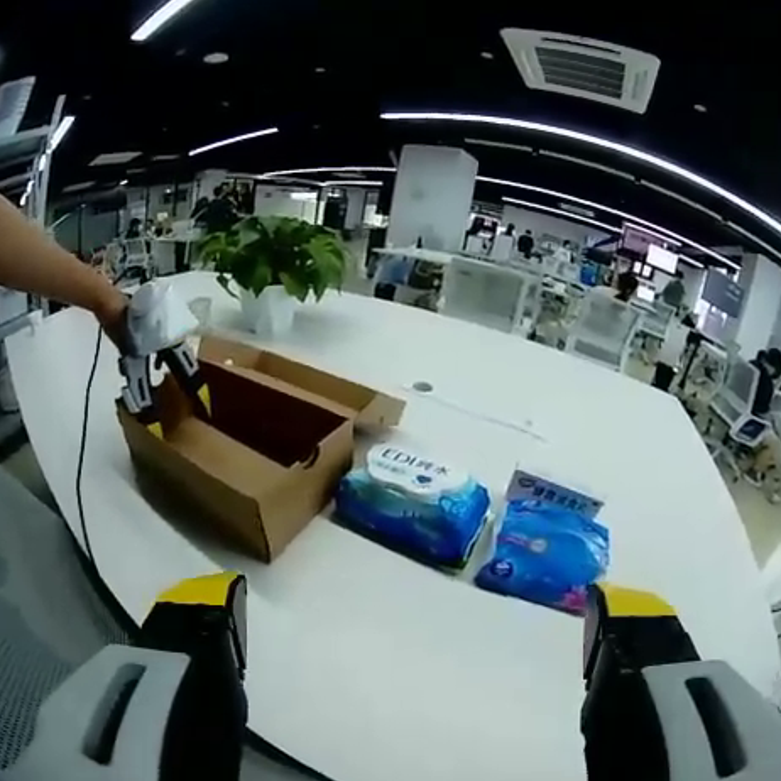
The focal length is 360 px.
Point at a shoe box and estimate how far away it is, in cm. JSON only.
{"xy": [256, 440], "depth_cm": 45.6}
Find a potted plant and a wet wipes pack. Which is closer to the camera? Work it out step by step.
Potted plant: pixel (274, 262), depth: about 70.7 cm
Wet wipes pack: pixel (415, 497), depth: about 33.0 cm
Compare the depths: 33.0 < 70.7
Closer: wet wipes pack
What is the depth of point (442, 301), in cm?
212.6
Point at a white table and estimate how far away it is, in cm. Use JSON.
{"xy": [416, 658], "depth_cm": 24.9}
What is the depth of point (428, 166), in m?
4.730
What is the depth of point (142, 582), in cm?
24.2
